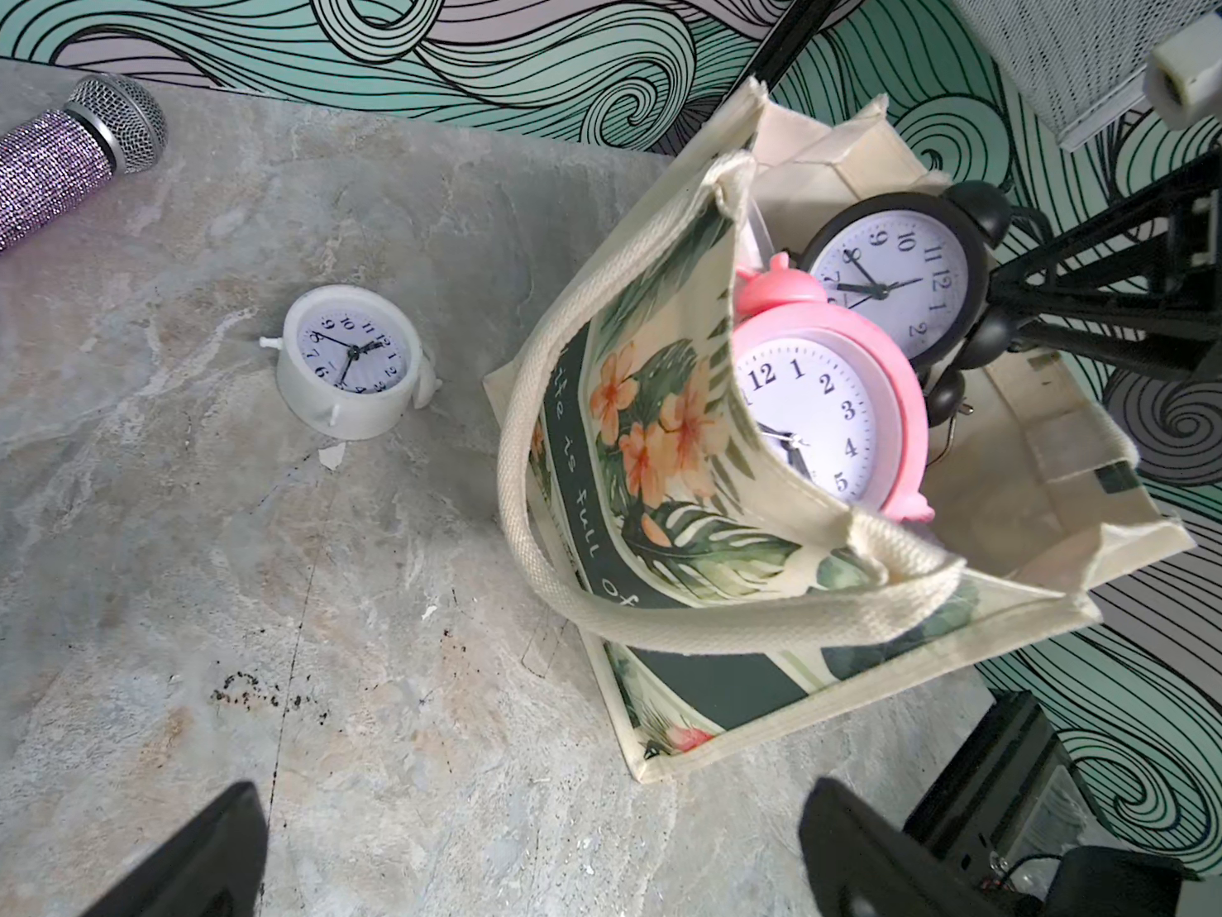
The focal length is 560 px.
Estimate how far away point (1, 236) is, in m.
0.302
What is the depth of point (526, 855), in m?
0.314
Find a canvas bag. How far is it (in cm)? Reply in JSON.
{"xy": [756, 605], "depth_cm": 19.9}
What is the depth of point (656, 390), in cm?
21.7
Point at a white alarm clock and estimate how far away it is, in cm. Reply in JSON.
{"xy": [355, 368], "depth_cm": 35.3}
